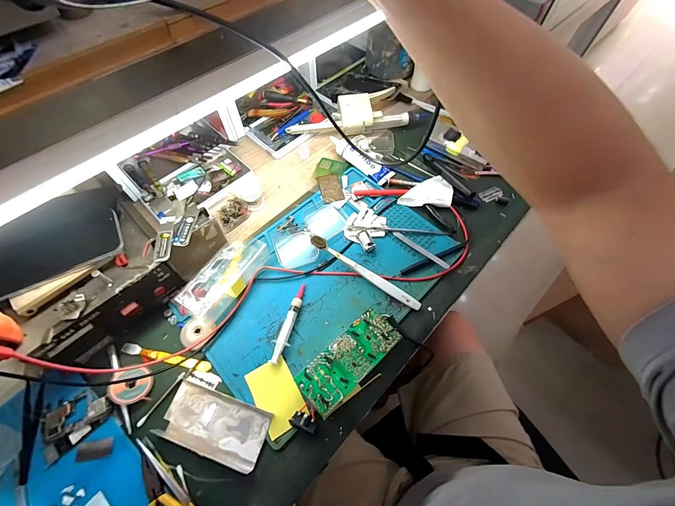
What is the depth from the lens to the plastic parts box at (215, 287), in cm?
42.3
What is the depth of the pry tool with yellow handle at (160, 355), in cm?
39.0
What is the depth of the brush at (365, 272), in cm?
43.4
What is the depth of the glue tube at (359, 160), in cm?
55.2
